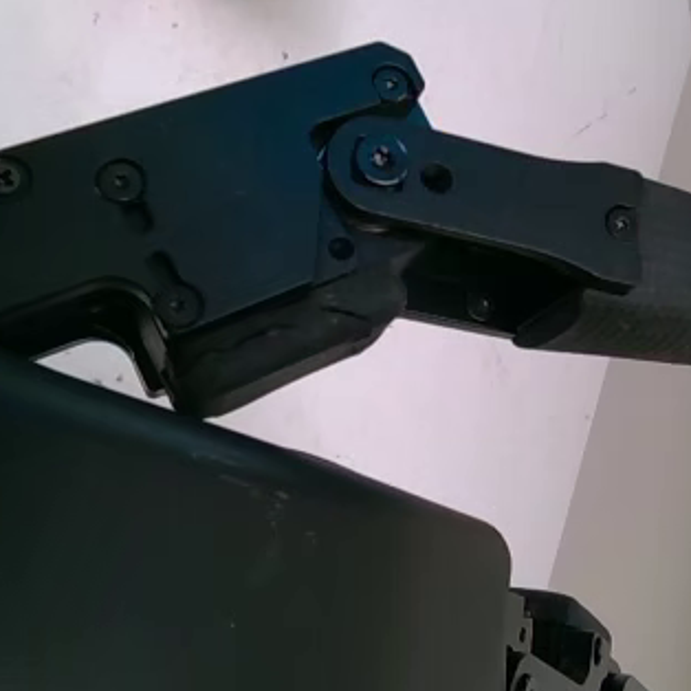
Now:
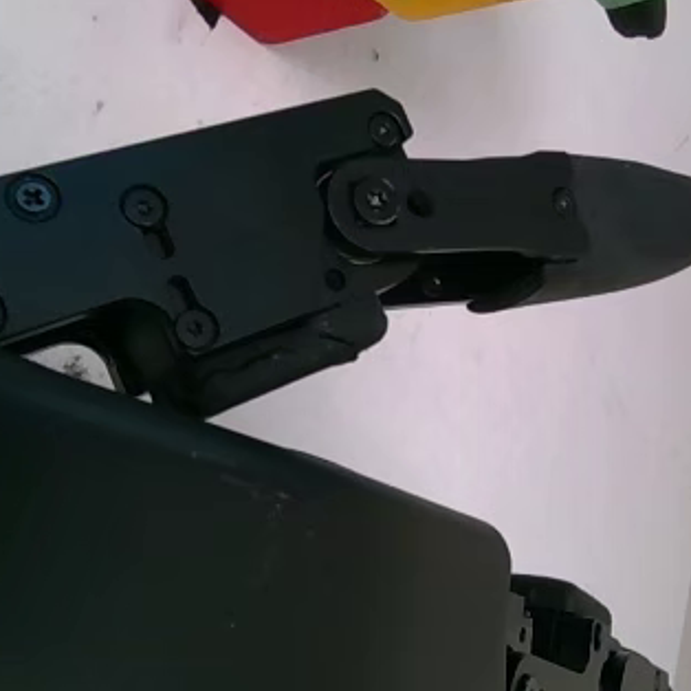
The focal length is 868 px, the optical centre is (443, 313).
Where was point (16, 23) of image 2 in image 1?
out of view
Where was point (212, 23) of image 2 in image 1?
out of view
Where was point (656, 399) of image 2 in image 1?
[536, 364]
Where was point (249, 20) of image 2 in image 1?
out of view
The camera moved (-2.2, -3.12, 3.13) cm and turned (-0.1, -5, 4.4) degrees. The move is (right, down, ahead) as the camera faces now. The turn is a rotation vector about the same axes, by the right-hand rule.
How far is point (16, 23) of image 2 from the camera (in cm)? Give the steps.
In image 1: out of view, so can't triangulate
Estimated depth ≈ 19.3 cm
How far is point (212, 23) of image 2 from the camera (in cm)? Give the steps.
In image 1: out of view, so can't triangulate
Estimated depth ≈ 24.4 cm
